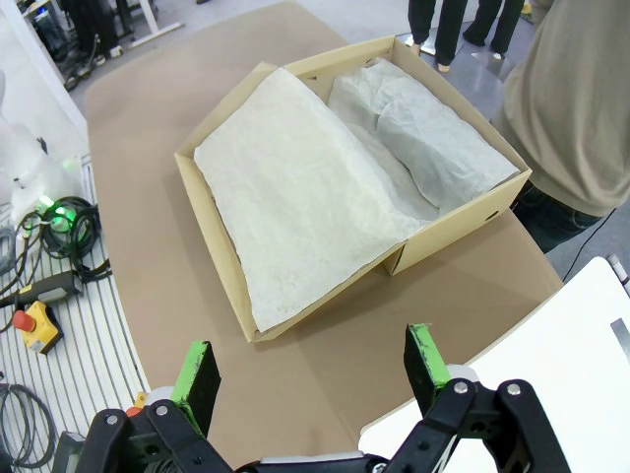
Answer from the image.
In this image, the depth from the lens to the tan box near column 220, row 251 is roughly 47.0 centimeters.
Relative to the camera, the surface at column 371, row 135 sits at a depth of 57.1 centimeters.
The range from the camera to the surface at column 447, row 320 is 44.2 centimeters.
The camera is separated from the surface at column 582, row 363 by 30.9 centimeters.
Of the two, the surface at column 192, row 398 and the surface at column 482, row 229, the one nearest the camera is the surface at column 192, row 398.
